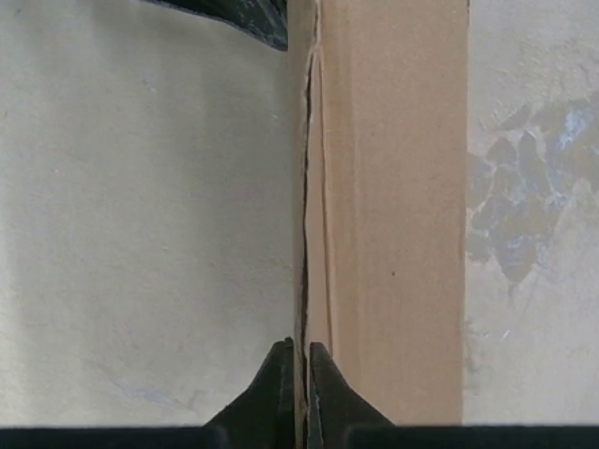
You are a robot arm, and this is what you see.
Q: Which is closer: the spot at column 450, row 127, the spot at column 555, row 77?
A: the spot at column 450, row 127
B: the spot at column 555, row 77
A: A
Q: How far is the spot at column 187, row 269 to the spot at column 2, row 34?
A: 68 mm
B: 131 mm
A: B
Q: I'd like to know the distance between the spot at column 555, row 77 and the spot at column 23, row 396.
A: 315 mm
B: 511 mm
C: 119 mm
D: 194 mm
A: A
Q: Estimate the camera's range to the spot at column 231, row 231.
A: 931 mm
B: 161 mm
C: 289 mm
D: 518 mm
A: C
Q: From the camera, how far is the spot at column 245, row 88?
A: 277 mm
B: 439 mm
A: A
